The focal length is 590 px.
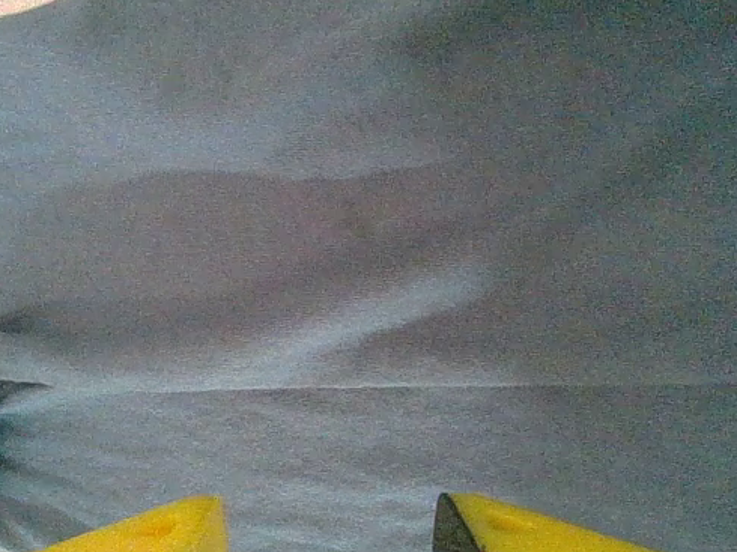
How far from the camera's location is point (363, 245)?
16.6 cm

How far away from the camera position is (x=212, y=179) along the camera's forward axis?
0.178 meters

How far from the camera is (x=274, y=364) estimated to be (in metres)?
0.191

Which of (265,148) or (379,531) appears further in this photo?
(379,531)

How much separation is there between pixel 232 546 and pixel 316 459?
2.62 inches

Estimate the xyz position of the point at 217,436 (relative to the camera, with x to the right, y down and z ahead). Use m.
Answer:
(-0.056, 0.059, 0.211)

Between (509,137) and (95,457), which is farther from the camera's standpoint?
(95,457)

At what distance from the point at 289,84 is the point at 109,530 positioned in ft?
0.397

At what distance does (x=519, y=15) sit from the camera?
135 mm

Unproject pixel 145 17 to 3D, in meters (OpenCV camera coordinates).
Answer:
(-0.065, -0.075, 0.170)

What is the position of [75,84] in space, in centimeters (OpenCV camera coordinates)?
(-9.5, -6.2, 18.7)

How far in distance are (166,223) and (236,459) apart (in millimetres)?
89

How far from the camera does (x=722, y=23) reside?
0.402ft

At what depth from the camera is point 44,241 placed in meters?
0.215

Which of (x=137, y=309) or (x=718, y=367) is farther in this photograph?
(x=137, y=309)

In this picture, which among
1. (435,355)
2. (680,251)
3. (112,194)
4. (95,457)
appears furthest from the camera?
(95,457)

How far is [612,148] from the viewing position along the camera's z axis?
0.136m

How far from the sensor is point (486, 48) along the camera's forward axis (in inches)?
5.48

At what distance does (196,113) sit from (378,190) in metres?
0.061

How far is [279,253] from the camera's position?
0.580ft

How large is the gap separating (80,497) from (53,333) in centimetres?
8.5

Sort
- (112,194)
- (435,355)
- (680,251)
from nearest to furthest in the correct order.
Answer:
(680,251)
(435,355)
(112,194)
